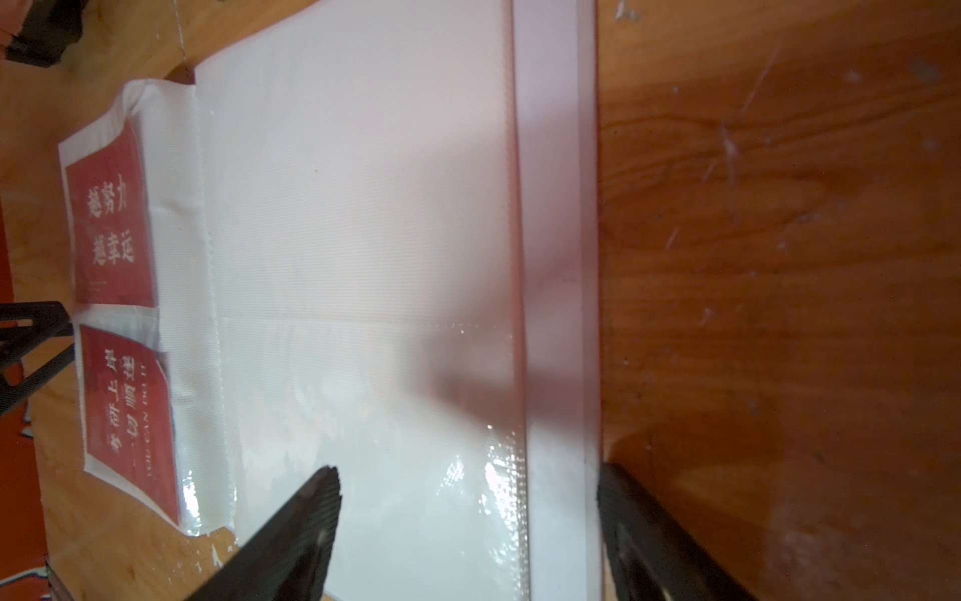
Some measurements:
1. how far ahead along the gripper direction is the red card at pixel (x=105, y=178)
16.1 centimeters
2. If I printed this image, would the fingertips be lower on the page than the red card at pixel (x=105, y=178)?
Yes
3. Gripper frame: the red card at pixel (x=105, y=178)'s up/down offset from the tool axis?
5.4 centimeters up
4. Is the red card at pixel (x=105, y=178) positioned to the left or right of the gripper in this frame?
Left
